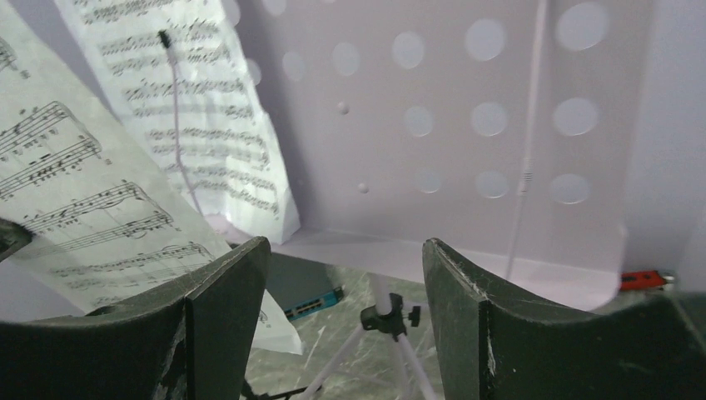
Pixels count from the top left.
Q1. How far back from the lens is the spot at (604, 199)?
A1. ~19.4 cm

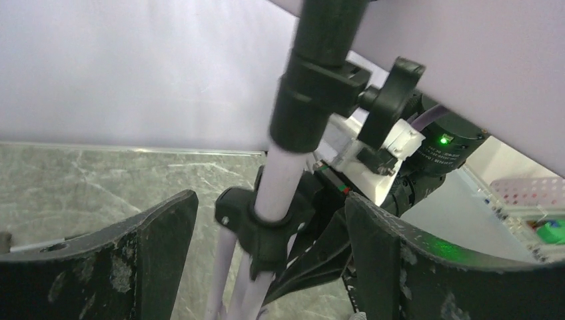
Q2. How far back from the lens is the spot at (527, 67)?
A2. ~9.8 cm

